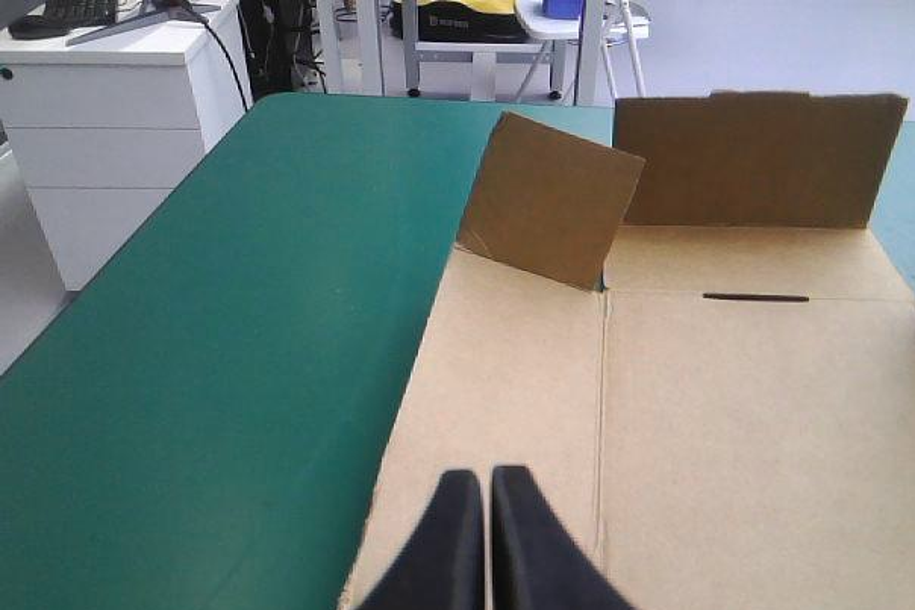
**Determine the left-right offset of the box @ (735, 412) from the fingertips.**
Right by 13 centimeters.

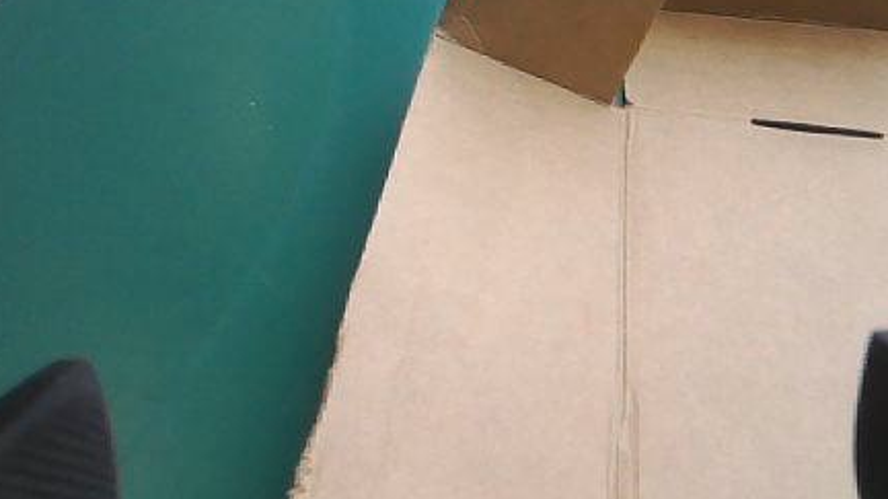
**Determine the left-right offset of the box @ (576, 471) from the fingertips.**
Right by 3 centimeters.

